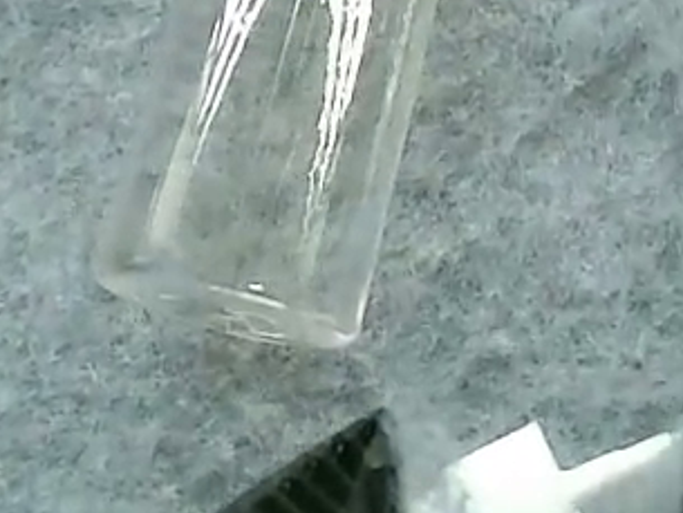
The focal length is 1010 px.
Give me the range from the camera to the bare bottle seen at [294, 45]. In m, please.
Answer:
0.193 m from the camera.
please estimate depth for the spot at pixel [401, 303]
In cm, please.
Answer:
Somewhere near 17.5 cm.
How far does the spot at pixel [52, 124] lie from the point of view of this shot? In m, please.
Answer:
Close to 0.198 m.
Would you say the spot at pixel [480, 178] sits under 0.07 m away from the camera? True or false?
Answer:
false
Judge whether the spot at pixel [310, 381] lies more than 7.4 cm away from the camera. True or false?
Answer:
true
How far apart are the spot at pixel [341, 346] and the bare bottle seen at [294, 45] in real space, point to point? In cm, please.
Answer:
Close to 5.9 cm.
